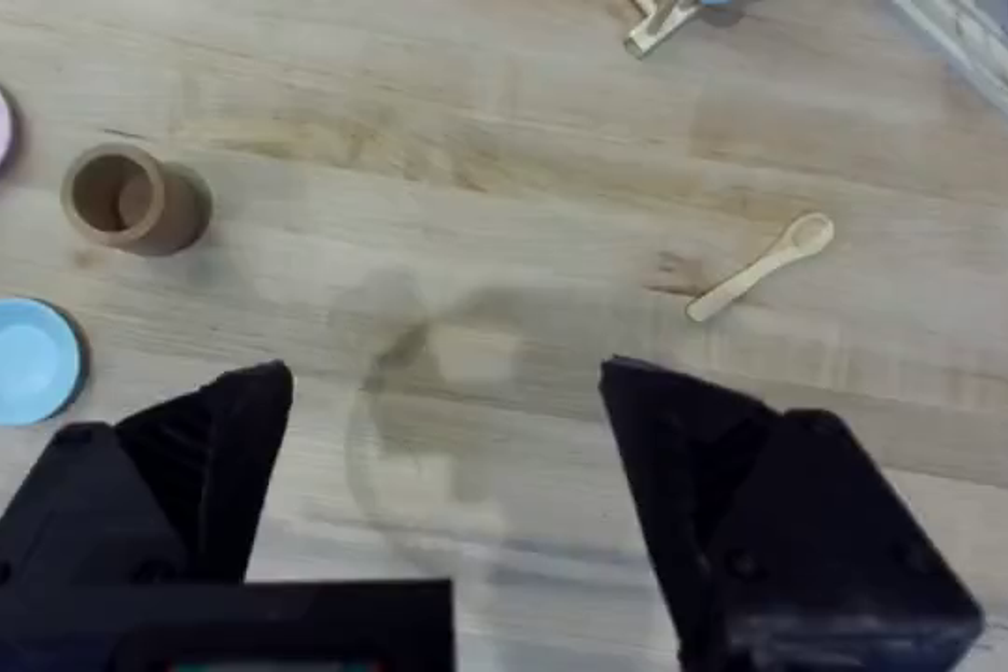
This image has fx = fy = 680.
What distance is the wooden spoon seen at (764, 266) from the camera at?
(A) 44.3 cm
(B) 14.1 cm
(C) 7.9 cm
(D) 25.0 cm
A
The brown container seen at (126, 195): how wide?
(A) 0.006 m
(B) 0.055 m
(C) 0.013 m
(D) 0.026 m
B
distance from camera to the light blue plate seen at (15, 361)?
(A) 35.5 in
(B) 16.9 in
B
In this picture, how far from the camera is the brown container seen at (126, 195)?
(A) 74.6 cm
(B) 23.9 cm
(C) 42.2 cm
C
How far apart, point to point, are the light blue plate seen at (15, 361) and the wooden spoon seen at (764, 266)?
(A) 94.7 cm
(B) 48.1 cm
B
